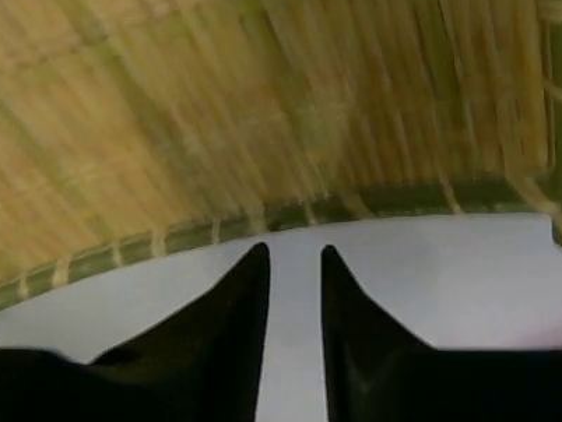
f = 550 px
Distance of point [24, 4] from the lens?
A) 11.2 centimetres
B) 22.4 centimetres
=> A)
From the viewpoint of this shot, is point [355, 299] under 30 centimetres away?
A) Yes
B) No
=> A)
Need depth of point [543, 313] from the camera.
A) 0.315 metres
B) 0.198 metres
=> B)
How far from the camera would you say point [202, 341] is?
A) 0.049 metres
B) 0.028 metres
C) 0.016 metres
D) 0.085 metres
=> D)
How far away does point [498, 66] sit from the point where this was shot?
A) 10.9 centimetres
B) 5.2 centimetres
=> A)
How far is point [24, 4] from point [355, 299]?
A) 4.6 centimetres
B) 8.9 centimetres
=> B)
